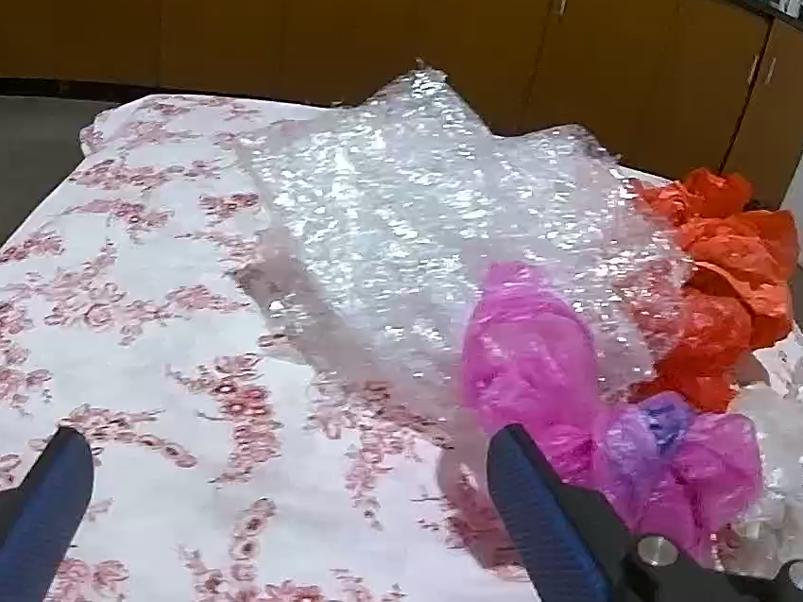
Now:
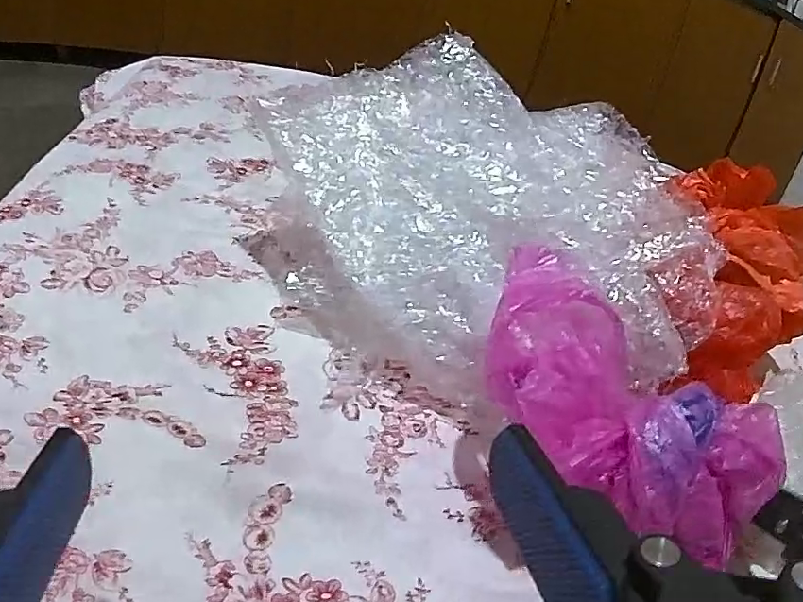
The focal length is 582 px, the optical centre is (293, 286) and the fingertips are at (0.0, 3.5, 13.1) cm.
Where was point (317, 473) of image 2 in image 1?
[300, 489]
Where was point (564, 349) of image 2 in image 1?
[532, 358]
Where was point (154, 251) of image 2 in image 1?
[149, 287]
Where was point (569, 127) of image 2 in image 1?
[540, 150]
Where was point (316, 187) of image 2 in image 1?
[296, 219]
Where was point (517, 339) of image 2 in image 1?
[487, 350]
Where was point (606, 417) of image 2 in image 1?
[572, 424]
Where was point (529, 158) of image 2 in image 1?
[497, 183]
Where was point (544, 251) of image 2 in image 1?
[518, 265]
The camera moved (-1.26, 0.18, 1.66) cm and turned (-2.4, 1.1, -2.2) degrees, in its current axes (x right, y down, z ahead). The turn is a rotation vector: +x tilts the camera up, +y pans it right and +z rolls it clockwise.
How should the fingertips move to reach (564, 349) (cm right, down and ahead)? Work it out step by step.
Same point in image 1: (532, 358)
Lens distortion: too large to triangulate
Depth ≈ 16.6 cm
Right of the camera ≈ 8.4 cm
Down from the camera ≈ 1.9 cm
Offset = (right, down, depth) − fingertips = (8.4, 1.9, 16.6) − (0.0, 3.5, 13.1) = (8.4, -1.6, 3.5) cm
If I closed now, would that point be between the fingertips? no
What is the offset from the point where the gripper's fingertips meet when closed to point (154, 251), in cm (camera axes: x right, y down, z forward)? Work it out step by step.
Same point in image 1: (149, 287)
Lens distortion: small
Without the rotation = (149, 287) rotated by (2.4, -1.1, 2.2) degrees = (137, 257)
Disparity in x = 137 − 154 = -17 px
Pixels from centre = 137 − 293 = -156 px
Depth = (focal length × move right − pixels from centre × move ahead) ÷ disparity = (582 × (-1.26) − (-156) × 1.66) ÷ (-17) = (-733.32 − (-258.96)) ÷ (-17) = -474.36 ÷ (-17) = 27.9 cm
Right of the camera = (x − centre x) × depth ÷ focal length = (154 − 293) × 27.9 ÷ 582 = -6.7 cm
Down from the camera = (y − centre y) × depth ÷ focal length = (251 − 286) × 27.9 ÷ 582 = -1.7 cm
Offset = (right, down, depth) − fingertips = (-6.7, -1.7, 27.9) − (0.0, 3.5, 13.1) = (-6.7, -5.2, 14.8) cm
If I closed now, would that point be between the fingertips? no
